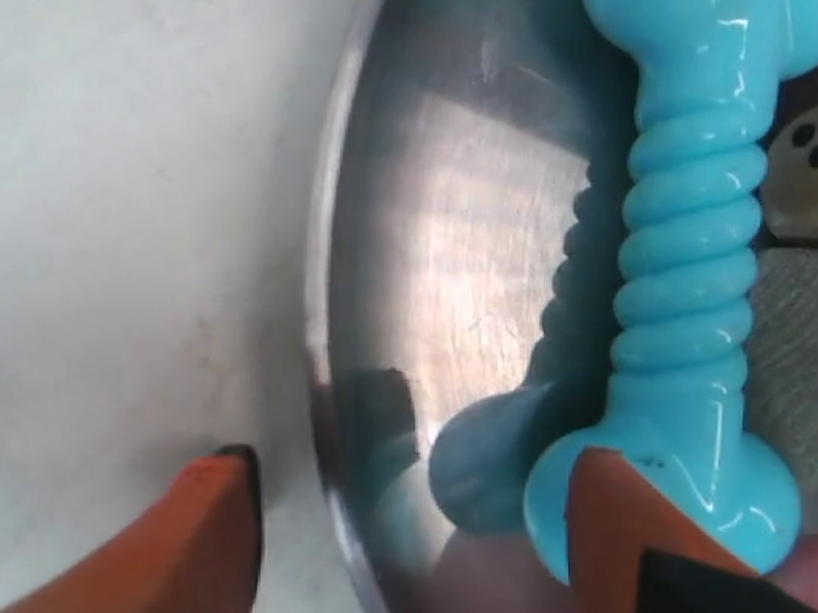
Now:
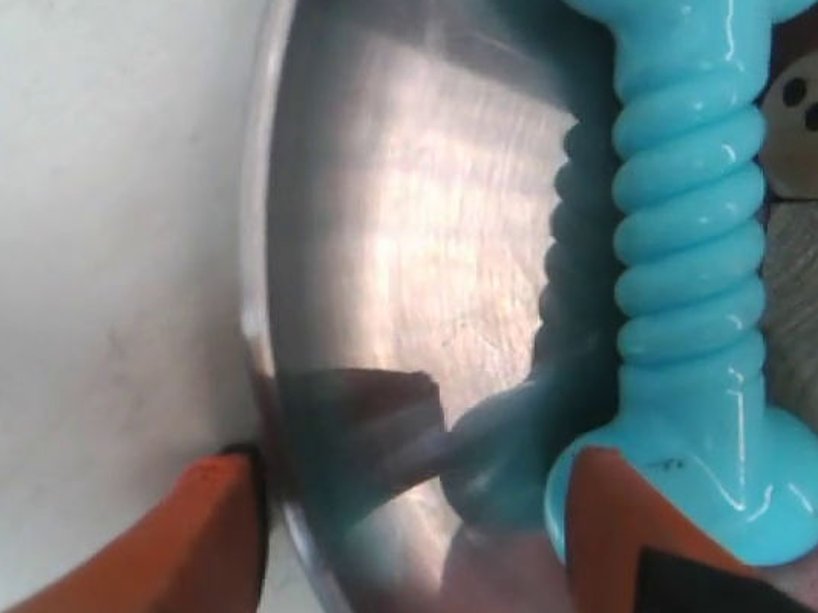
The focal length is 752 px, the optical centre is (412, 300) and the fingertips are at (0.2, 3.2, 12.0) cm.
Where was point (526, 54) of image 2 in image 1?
[560, 86]
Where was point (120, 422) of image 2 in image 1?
[204, 402]
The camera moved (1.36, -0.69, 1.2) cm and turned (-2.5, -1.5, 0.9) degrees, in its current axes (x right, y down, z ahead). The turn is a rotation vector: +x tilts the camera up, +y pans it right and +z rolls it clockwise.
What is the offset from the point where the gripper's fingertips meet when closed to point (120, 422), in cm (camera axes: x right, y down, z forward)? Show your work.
Match in image 1: (204, 402)
Lens distortion: small
Without the rotation = (204, 402) rotated by (2.5, 1.5, -0.9) degrees = (227, 371)
Disparity in x = 227 − 120 = 107 px
Pixels from centre = 227 − 412 = -185 px
Depth = (focal length × move right − pixels from centre × move ahead) / disparity = (752 × 1.36 − (-185) × 1.2) / 107 = (1022.72 − (-222)) / 107 = 1244.72 / 107 = 11.6 cm
Right of the camera = (x − centre x) × depth / focal length = (120 − 412) × 11.6 / 752 = -4.5 cm
Down from the camera = (y − centre y) × depth / focal length = (422 − 300) × 11.6 / 752 = 1.9 cm
From the fingertips = (right, down, depth) − fingertips = (-4.5, 1.9, 11.6) − (0.2, 3.2, 12.0) = (-4.7, -1.3, -0.4) cm
Between the fingers? maybe
